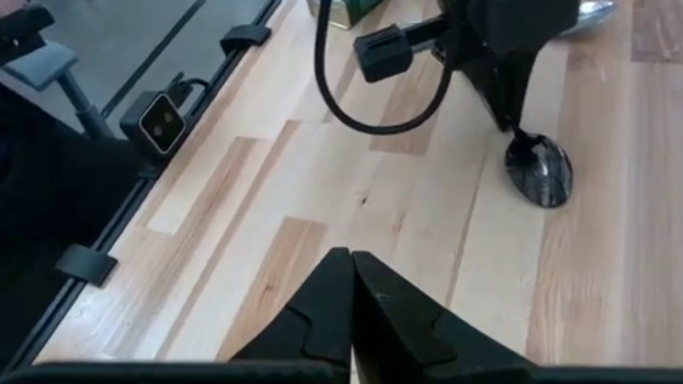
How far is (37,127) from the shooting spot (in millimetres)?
644

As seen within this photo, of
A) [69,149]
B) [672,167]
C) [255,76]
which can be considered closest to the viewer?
[672,167]

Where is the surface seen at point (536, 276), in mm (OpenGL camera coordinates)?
(115, -50, -284)

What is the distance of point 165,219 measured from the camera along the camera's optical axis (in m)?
0.383

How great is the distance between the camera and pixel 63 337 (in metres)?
0.332

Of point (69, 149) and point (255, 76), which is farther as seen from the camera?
point (69, 149)

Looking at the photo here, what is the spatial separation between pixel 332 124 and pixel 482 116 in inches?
4.85

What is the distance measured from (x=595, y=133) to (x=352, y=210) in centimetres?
17.9

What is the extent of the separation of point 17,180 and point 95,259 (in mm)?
340

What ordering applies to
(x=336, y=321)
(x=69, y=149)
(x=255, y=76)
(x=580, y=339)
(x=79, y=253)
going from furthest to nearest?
1. (x=69, y=149)
2. (x=255, y=76)
3. (x=79, y=253)
4. (x=580, y=339)
5. (x=336, y=321)

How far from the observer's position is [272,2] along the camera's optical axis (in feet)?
1.874

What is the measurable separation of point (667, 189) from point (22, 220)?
703mm

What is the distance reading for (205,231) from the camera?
14.37 inches

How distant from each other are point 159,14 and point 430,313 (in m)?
3.014

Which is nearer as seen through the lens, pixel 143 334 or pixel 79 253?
pixel 143 334

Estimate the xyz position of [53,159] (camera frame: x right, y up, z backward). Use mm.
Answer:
(-423, 48, -651)

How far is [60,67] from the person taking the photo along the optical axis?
82.0 cm

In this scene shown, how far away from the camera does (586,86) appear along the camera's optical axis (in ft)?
1.201

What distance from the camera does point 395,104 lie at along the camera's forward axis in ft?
1.321

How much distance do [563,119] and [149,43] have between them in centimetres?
257.8

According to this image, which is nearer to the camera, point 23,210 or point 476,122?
point 476,122

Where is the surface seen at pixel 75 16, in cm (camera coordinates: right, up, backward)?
(-178.8, 117.9, -297.2)

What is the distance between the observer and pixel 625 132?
33.3 centimetres
